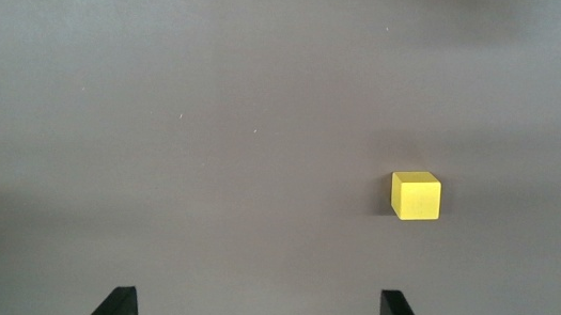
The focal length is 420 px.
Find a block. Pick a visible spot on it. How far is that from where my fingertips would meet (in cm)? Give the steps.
Where the fingertips would meet: pixel (262, 300), depth ~ 16.4 cm
Block: pixel (417, 190), depth ~ 51.2 cm
Ahead = object depth - fingertip depth = 51.2 - 16.4 = 34.8 cm
Right of the fingertips ~ 16.8 cm
Down from the fingertips ~ -1.0 cm
Distance = sqrt(ahead**2 + right**2 + down**2) = sqrt(34.8**2 + 16.8**2 + (-1.0)**2) = 38.7 cm
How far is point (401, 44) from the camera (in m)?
0.516
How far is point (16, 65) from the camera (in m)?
0.532
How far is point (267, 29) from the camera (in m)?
0.515
